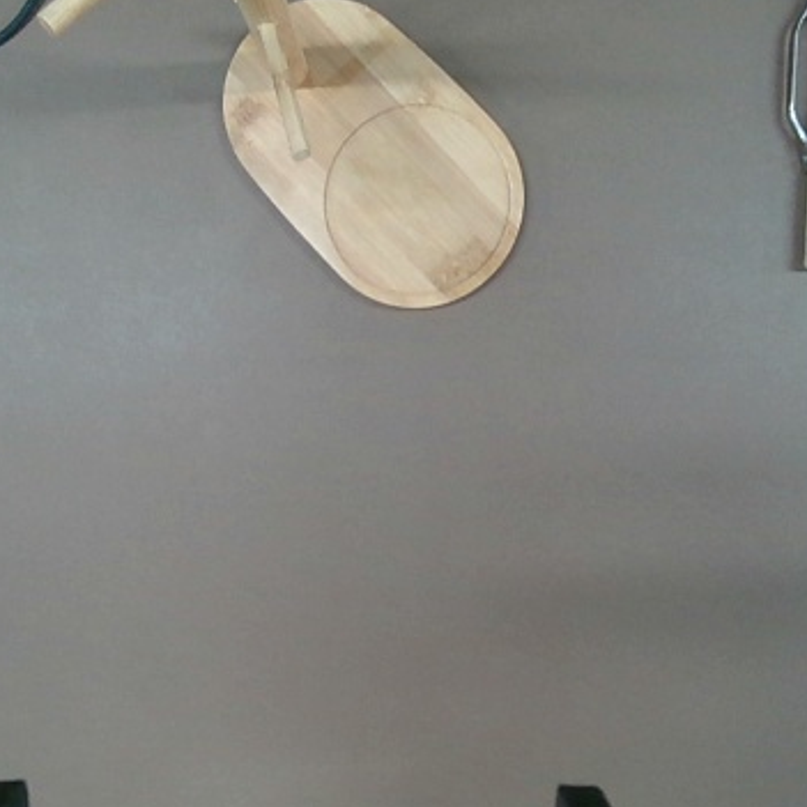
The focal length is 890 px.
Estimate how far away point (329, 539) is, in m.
0.62
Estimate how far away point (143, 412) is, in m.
0.61
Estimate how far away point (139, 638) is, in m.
0.64
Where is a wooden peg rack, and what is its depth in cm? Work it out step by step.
Position in the image: (375, 145)
Endpoints: (244, 165), (374, 13)
Apparent size = √((374 − 244)² + (165 − 13)²) = 200 px
Physical size ≈ 12.5 cm
Depth = focal length × physical size ÷ apparent size = 890 × 12.5 ÷ 200 = 55.6 cm
